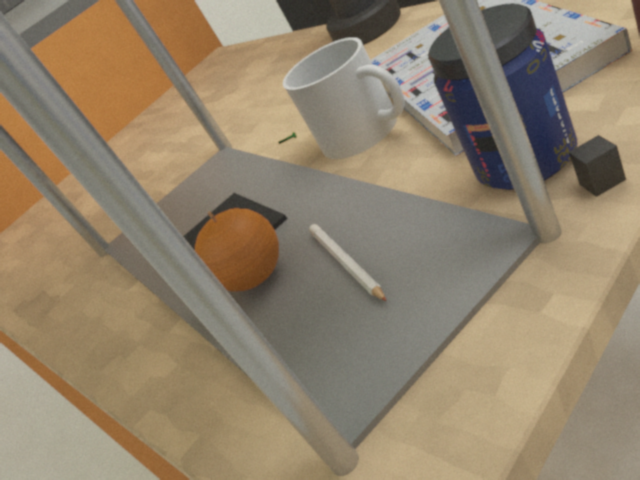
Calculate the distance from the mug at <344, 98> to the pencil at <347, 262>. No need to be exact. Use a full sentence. As the crow flies, the mug at <344, 98> to the pencil at <347, 262> is 7 inches.
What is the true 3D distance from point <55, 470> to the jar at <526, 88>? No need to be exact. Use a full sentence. A string stretched from point <55, 470> to the jar at <526, 88> would measure 59 inches.
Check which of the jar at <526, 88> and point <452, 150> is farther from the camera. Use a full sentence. From the camera's viewpoint, the farther of the jar at <526, 88> and point <452, 150> is point <452, 150>.
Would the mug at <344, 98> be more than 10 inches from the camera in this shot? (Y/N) Y
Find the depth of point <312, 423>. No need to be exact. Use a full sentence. From the lens, point <312, 423> is about 12 inches away.
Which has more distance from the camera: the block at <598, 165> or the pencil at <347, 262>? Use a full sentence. Of the pencil at <347, 262> and the block at <598, 165>, the one with the larger depth is the pencil.
